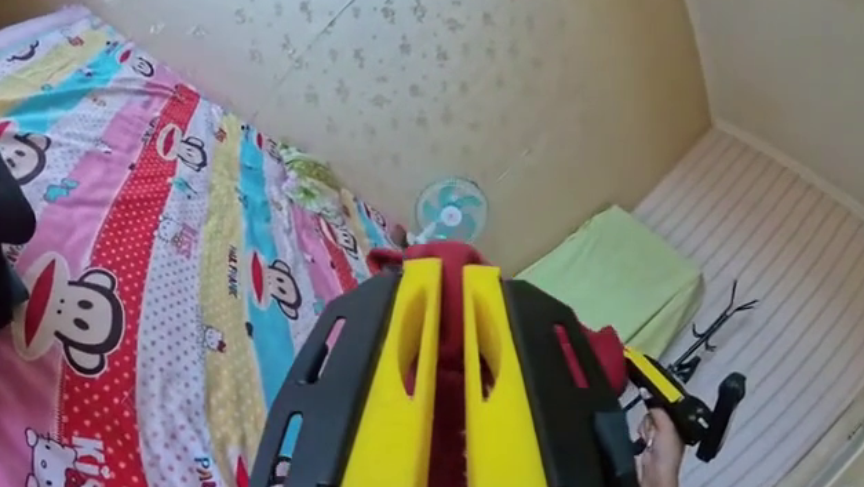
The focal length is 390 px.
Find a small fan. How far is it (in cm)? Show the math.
Position in the image: (454, 207)
Edges: (415, 210), (487, 210)
Size in the image = 487 - 415 = 72 px
Actual size: about 33.0 cm
Depth = focal length * actual size / size in the image = 390 * 33.0 / 72 = 178.8 cm
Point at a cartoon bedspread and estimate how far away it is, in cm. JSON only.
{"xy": [172, 276], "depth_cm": 54.9}
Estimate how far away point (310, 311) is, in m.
0.843
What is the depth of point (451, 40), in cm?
150.3
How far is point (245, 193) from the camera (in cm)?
97.9
